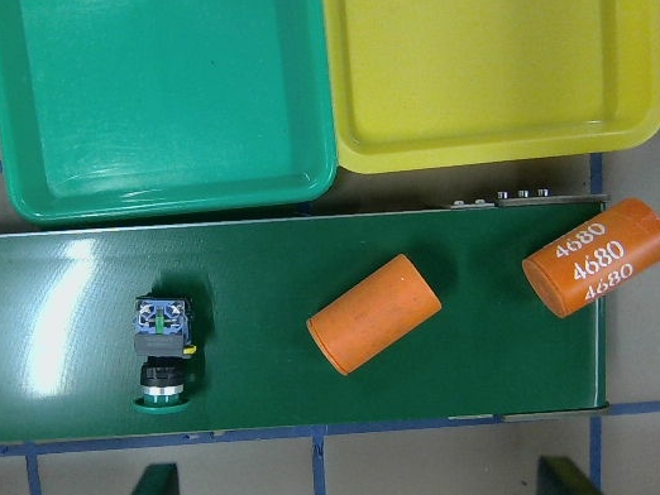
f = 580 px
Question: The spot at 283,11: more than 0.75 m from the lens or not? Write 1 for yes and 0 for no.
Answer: 0

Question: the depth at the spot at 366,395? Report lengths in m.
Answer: 0.429 m

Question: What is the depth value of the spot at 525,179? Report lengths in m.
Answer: 0.482 m

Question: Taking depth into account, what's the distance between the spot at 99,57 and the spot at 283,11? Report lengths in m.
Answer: 0.148 m

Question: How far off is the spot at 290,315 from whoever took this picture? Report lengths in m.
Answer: 0.421 m

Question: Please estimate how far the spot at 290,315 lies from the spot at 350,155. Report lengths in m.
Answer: 0.129 m

